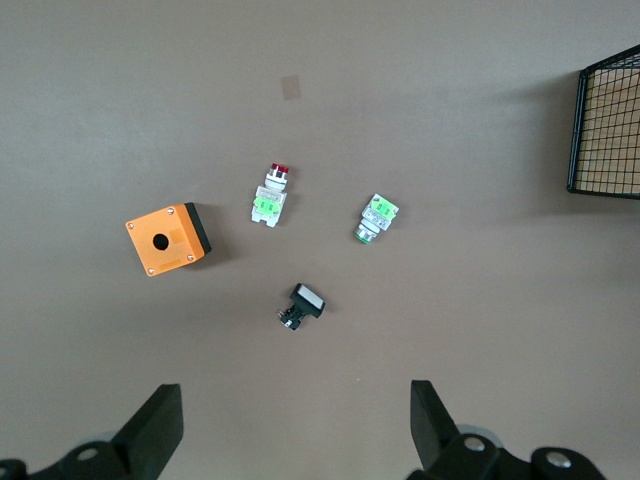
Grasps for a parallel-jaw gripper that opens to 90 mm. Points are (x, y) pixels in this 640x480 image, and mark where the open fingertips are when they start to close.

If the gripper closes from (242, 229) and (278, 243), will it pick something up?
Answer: No

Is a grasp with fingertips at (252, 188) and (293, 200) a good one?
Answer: Yes

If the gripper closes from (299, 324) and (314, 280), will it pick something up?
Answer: No

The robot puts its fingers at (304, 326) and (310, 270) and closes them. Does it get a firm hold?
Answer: No

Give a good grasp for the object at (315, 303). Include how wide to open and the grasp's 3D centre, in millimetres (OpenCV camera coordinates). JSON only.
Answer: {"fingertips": [[291, 274], [323, 322]], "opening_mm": 84, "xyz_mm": [-22, 78, 560]}

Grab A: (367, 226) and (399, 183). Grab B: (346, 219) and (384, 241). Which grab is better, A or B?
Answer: B

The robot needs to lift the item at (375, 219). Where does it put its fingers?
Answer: [[355, 207], [390, 231]]

